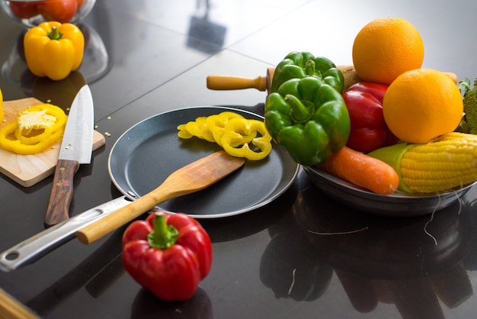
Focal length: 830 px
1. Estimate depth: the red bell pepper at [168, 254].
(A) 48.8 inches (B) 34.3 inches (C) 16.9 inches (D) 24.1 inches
B
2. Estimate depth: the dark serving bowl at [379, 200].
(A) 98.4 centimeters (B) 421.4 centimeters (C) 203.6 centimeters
A
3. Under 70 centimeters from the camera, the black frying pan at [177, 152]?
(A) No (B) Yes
A
